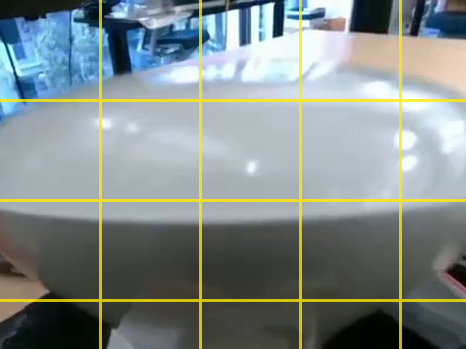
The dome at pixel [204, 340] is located 4.0 cm from the end effector's fingertips.
